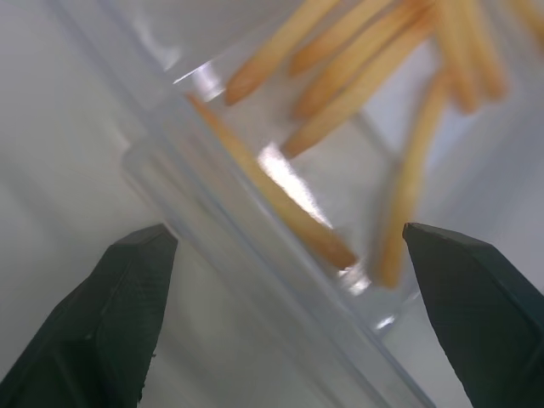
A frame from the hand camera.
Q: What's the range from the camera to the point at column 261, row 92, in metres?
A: 0.114
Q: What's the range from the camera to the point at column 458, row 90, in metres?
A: 0.136
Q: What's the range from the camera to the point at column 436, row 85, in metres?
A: 0.133
